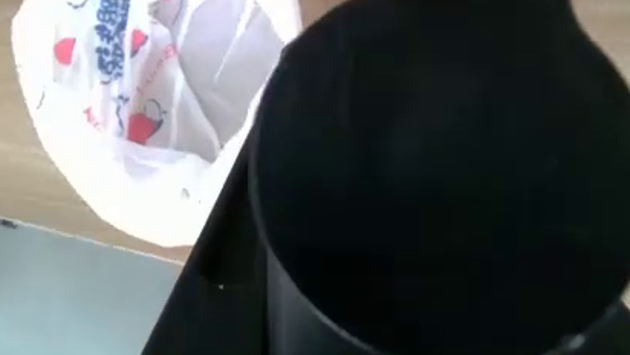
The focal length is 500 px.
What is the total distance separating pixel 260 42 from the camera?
49.3 cm

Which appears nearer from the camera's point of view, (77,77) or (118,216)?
(118,216)

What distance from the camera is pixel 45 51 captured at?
48.7cm

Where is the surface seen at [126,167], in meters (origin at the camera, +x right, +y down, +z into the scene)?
(-0.187, -0.010, 0.494)

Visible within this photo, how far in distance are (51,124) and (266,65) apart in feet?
0.665

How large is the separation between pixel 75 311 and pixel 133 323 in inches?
8.67

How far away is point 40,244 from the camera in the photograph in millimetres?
1554

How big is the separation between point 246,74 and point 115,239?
214mm

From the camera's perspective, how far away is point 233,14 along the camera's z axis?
1.686 feet

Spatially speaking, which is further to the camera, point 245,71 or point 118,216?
point 245,71

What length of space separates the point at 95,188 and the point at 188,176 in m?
0.093

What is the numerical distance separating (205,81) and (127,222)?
181 millimetres

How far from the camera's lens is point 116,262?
4.642 feet

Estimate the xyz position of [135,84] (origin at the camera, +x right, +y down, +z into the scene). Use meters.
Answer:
(-0.192, -0.099, 0.528)

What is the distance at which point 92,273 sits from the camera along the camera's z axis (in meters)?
1.449

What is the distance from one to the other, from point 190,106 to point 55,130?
127mm

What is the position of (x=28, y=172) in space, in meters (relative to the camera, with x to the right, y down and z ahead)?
(-0.336, -0.007, 0.584)

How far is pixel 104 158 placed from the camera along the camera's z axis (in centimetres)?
47.6

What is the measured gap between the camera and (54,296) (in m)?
1.497

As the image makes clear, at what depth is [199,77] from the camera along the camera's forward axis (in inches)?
20.32
